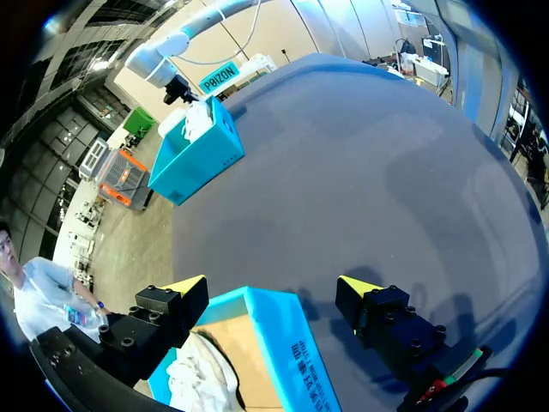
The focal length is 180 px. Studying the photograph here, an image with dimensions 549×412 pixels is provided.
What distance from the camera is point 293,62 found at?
31.85 inches

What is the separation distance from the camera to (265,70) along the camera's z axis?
1678mm

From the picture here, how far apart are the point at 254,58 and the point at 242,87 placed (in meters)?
0.393

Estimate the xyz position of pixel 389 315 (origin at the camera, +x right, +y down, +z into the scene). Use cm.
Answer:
(5.0, 4.5, 5.6)

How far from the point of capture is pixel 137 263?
6.814 ft

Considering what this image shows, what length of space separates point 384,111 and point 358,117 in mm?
81

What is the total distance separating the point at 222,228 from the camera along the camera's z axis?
0.432 m

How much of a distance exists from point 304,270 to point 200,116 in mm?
567

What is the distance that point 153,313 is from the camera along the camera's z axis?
0.056m

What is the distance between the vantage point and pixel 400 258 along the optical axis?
9.01 inches

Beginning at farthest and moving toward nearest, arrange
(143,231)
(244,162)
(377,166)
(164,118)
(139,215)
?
(139,215) → (143,231) → (164,118) → (244,162) → (377,166)

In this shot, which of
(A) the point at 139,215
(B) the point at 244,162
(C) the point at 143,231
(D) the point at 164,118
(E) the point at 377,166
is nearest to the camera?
(E) the point at 377,166

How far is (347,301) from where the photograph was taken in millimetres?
90

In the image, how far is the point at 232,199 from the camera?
0.461 meters

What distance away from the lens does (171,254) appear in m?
1.749

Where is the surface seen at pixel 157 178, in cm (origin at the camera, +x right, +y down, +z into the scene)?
(-35.4, -9.6, 46.8)

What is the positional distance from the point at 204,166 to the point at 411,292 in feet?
1.899

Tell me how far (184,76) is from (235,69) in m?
0.977

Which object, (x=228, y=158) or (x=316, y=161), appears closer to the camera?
(x=316, y=161)

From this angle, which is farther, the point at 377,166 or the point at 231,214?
the point at 231,214

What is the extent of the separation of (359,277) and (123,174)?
337.2 centimetres

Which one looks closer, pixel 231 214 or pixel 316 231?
pixel 316 231

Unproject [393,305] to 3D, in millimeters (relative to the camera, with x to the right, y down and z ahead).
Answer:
(54, 43, 60)
